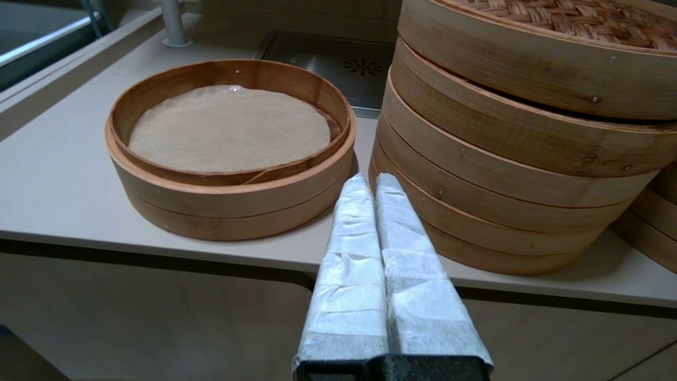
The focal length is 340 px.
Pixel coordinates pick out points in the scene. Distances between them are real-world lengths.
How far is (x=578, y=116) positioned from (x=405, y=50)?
14.0 cm

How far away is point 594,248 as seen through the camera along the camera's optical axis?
36.3cm

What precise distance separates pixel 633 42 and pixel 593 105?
0.043m

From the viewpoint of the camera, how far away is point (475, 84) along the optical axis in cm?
24.3

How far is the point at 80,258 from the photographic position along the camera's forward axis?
1.041 ft

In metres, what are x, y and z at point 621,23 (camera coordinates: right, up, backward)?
(0.199, 0.120, -0.240)

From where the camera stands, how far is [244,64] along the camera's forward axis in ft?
1.516

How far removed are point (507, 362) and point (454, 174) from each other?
29.0 centimetres

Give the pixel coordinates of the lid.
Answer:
[528, 63]

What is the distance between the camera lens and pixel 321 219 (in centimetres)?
34.9

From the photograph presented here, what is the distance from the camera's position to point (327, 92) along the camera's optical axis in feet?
1.426

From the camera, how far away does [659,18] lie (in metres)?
0.265

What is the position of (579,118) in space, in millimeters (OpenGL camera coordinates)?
(157, 49, -223)

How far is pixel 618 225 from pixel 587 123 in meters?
0.229

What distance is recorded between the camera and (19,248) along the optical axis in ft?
1.043

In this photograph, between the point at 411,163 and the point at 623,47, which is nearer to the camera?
the point at 623,47
